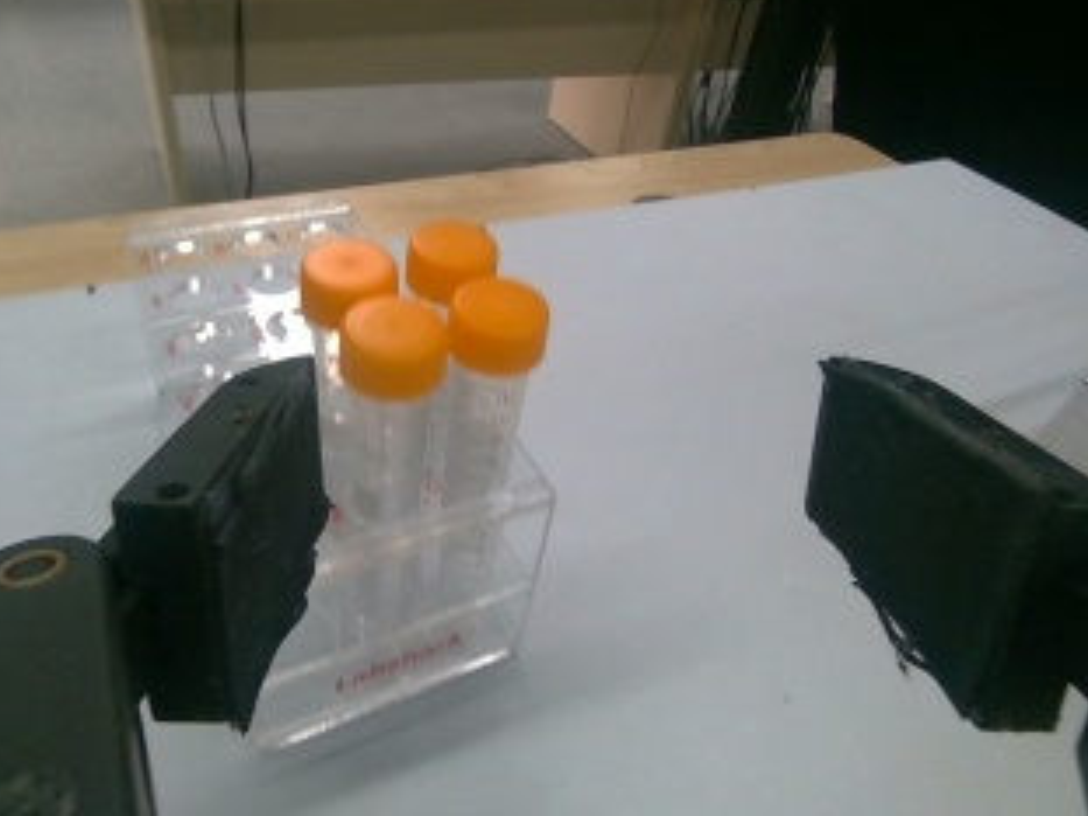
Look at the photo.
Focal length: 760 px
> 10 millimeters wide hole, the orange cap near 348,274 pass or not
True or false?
False.
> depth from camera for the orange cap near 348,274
Depth: 15.9 centimeters.
